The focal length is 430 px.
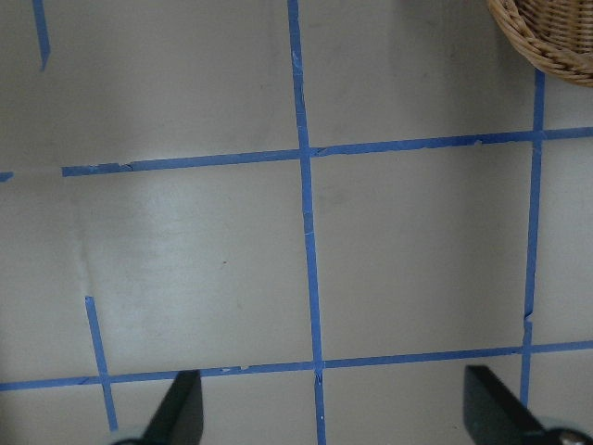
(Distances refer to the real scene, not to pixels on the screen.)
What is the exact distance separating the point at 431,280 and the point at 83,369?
40.6cm

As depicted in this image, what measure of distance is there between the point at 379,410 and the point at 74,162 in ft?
1.428

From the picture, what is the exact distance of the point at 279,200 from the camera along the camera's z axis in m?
0.451

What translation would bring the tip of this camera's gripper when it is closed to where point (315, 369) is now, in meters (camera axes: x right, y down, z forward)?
(0.008, 0.111, 0.335)

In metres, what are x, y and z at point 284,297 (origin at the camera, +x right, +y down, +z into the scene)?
(-0.015, 0.082, 0.475)

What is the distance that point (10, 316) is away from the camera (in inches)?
18.81

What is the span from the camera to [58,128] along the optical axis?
43.4 cm

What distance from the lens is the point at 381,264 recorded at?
1.534 ft

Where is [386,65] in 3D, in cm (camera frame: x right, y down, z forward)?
(8.7, -15.4, 42.2)

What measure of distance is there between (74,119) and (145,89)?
0.078 meters

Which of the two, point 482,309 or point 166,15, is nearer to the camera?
point 166,15

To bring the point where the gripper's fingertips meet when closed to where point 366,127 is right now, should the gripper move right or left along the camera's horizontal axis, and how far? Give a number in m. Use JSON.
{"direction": "right", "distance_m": 0.057}

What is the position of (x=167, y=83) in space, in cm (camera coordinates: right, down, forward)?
(-12.9, -13.7, 42.5)

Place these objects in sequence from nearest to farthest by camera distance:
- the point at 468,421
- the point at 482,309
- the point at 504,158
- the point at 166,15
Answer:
the point at 468,421 < the point at 166,15 < the point at 504,158 < the point at 482,309

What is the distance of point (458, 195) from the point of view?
1.481ft

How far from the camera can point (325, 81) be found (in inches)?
16.73

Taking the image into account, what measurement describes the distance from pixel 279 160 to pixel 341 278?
0.144 metres

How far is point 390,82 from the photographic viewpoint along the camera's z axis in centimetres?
42.6

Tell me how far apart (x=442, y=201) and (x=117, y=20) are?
0.370m

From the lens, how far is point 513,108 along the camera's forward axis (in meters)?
0.432

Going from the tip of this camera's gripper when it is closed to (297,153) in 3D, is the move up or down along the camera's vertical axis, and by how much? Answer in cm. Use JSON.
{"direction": "up", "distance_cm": 12.8}

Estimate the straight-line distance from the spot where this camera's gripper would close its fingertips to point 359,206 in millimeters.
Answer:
307

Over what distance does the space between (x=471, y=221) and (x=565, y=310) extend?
0.155m

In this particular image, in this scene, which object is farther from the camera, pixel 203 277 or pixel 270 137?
pixel 203 277

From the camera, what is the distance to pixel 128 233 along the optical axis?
0.458m

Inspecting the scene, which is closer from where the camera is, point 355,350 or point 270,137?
point 270,137

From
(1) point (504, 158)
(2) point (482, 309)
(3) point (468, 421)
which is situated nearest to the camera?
(3) point (468, 421)
